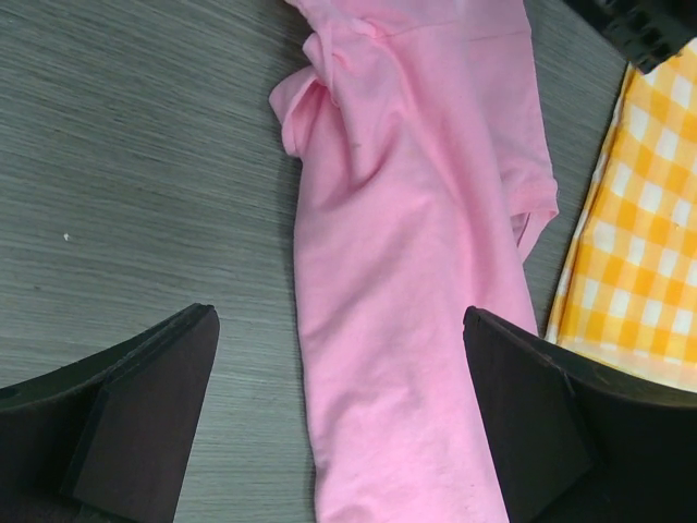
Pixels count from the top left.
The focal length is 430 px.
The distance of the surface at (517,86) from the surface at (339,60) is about 160 millimetres.
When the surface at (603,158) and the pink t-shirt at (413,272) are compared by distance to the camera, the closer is the pink t-shirt at (413,272).
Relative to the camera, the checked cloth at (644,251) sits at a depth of 392 millimetres.
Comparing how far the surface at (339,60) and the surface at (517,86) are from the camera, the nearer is the surface at (339,60).
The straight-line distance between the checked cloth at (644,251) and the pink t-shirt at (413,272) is 276 millimetres.
